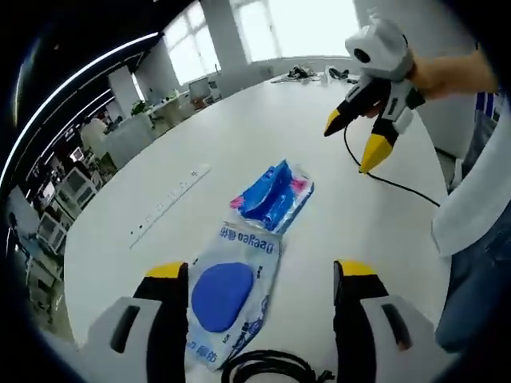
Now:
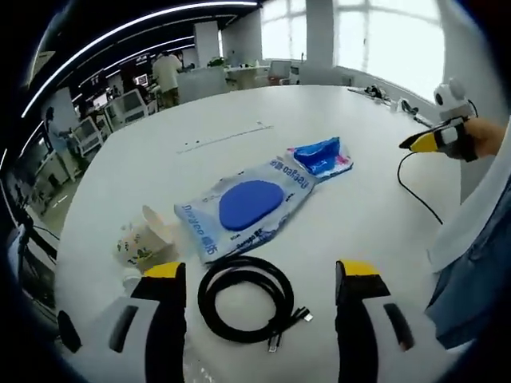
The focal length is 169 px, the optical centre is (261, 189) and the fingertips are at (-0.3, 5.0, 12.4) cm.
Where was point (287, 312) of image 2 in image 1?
[311, 380]
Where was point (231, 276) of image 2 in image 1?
[243, 372]
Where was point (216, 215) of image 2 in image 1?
[196, 322]
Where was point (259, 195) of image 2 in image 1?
[227, 281]
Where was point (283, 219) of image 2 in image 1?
[263, 303]
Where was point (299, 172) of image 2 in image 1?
[258, 236]
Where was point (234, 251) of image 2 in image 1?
[233, 352]
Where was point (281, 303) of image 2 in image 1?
[301, 377]
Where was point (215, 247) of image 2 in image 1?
[214, 354]
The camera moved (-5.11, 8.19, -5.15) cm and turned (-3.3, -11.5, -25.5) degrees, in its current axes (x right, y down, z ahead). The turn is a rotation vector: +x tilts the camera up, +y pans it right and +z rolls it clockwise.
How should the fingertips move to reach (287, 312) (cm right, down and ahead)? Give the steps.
Match in image 1: (311, 380)
Lens distortion: too large to triangulate
Estimated depth ~ 14.3 cm
Right of the camera ~ 2.8 cm
Down from the camera ~ 13.2 cm
From the fingertips = (right, down, depth) - fingertips = (2.8, 13.2, 14.3) - (-0.3, 5.0, 12.4) = (3.1, 8.2, 1.9) cm
If I closed now, would that point be between the fingertips? no
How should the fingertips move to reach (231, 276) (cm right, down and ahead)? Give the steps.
Match in image 1: (243, 372)
Lens distortion: too large to triangulate
Estimated depth ~ 18.0 cm
Right of the camera ~ -3.6 cm
Down from the camera ~ 10.4 cm
From the fingertips = (right, down, depth) - fingertips = (-3.6, 10.4, 18.0) - (-0.3, 5.0, 12.4) = (-3.3, 5.4, 5.6) cm
If I closed now, would that point be between the fingertips? no
